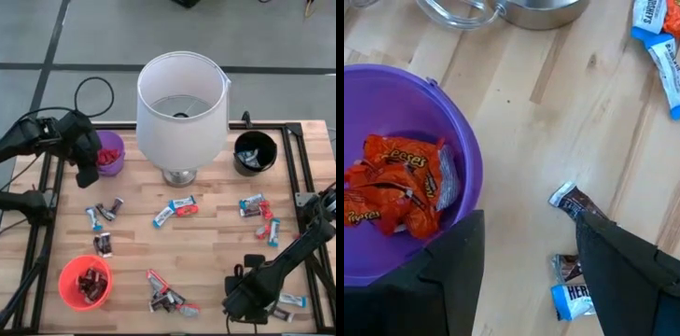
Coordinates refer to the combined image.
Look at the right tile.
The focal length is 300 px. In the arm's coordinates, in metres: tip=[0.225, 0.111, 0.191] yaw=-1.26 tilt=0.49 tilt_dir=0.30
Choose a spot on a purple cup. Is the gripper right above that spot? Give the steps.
Purple cup: at (474, 168)
Spot straight below the gripper: (514, 217)
Gap right in the picture ≈ -0.030 m
Gap up in the picture ≈ 0.033 m
Picture right, in the arm's axes = (cos(yaw), sin(yaw)) = (cos(-1.26), sin(-1.26)) = (0.306, -0.952)
Picture up, in the arm's axes = (-sin(yaw), cos(yaw)) = (0.952, 0.306)
Move = gap right × picture right + gap up × picture up = -0.030 × (0.306, -0.952) + 0.033 × (0.952, 0.306) = (0.022, 0.039) m
Target = tip + move = (0.225, 0.111) + (0.022, 0.039) = (0.247, 0.150) m
Length of the move = √(0.022² + 0.039²) = 0.045 m
Lined up (within 0.02 m)? 0.045 ≥ 0.02, so no
